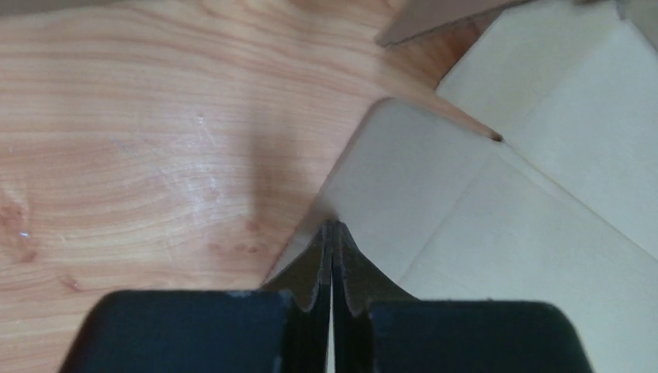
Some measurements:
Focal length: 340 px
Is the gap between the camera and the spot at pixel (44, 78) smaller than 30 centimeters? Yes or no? Yes.
